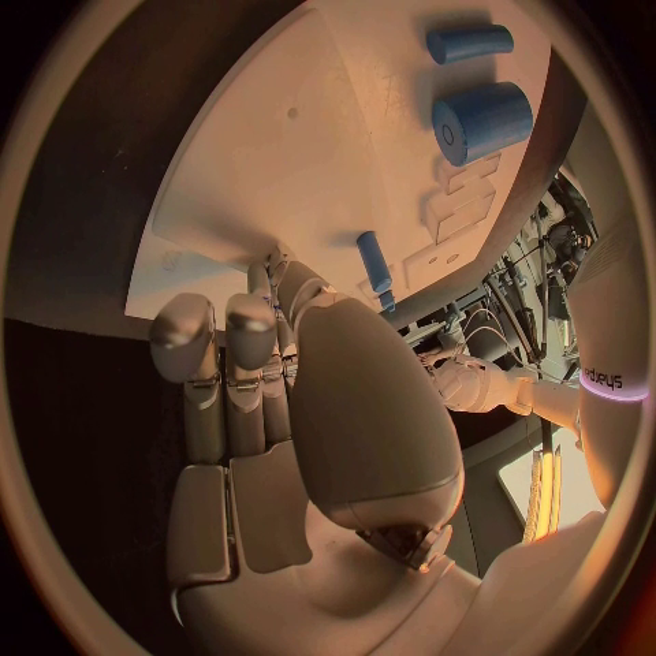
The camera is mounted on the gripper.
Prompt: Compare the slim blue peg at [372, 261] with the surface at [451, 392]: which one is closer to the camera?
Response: The slim blue peg at [372, 261] is nearer.

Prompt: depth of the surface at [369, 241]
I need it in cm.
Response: Roughly 13.4 cm.

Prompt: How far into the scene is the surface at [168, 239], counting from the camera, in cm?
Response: Depth: 8.7 cm.

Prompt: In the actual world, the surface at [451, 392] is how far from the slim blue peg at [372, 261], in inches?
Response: Straight line: 13.7 in.

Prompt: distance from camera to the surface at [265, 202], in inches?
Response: Maybe 3.9 in.

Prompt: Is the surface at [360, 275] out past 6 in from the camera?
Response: yes

